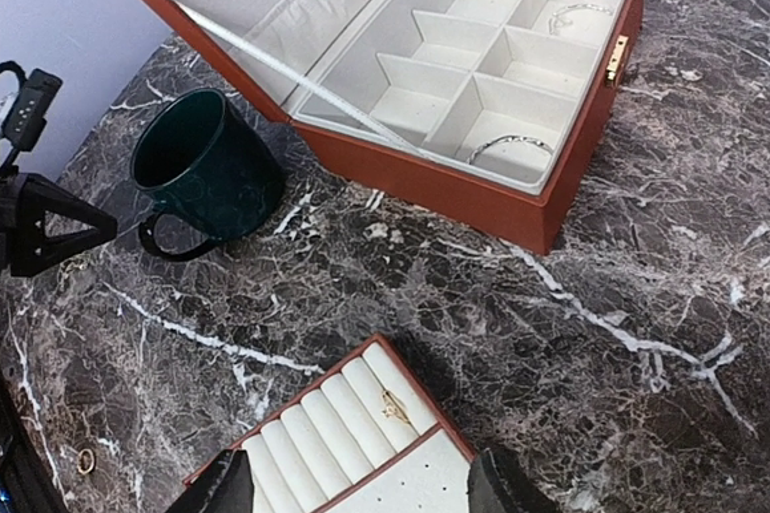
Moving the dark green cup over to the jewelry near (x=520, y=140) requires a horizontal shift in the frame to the right.
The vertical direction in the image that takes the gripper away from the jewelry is down.
